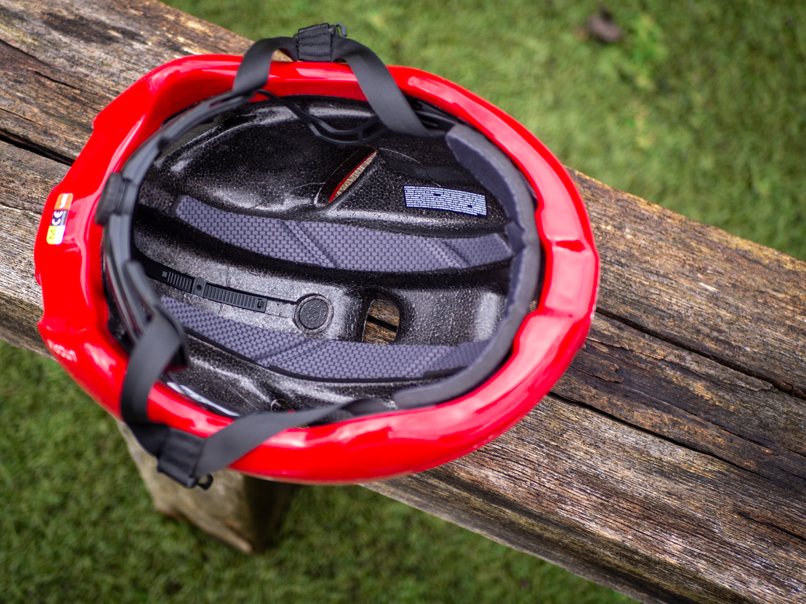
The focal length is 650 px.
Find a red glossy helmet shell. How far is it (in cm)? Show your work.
Pixel: (344, 437)
Endpoints: (38, 232), (582, 337)
Size in the image = √((582 - 38)² + (337 - 232)²) = 554 px
True size ≈ 26.4 cm
Depth = focal length · true size / size in the image = 650 · 26.4 / 554 = 31.0 cm
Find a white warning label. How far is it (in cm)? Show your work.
Pixel: (446, 200)
Endpoints: (405, 194), (486, 205)
Size in the image = √((486 - 405)² + (205 - 194)²) = 82 px
True size ≈ 4.7 cm
Depth = focal length · true size / size in the image = 650 · 4.7 / 82 = 37.3 cm
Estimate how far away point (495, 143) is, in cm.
32.9
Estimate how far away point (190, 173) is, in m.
0.374
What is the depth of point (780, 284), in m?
0.420
